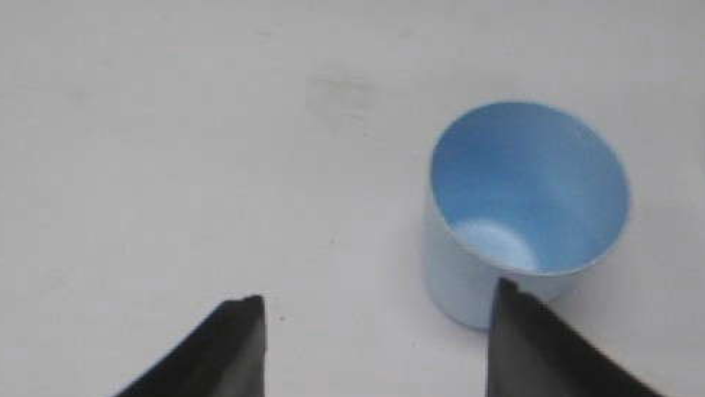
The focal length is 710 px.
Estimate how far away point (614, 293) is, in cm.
33.2
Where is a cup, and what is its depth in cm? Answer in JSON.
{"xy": [527, 193], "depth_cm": 32.6}
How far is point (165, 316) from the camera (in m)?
0.307
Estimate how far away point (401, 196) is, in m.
0.351
